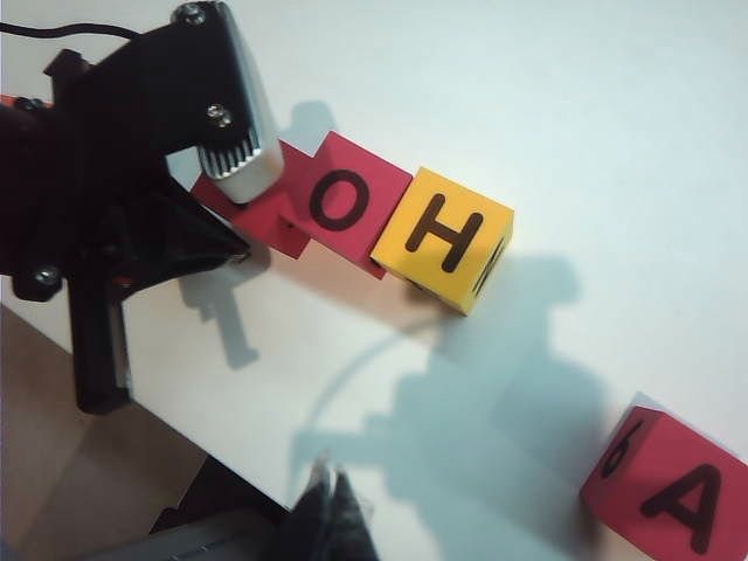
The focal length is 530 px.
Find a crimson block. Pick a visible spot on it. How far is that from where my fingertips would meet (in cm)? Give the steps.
Where the fingertips would meet: at (331, 485), depth ≈ 9.6 cm
Crimson block: at (346, 198), depth ≈ 25.6 cm
Forward = object depth - fingertip depth = 25.6 - 9.6 = 16.0 cm
Right of the fingertips ≈ -0.8 cm
Down from the fingertips ≈ -7.6 cm
Total distance = √(forward² + right² + down²) = √(16.0² + (-0.8)² + (-7.6)²) = 17.7 cm
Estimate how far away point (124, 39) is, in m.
0.369
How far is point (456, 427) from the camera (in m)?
0.278
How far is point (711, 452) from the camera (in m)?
0.208
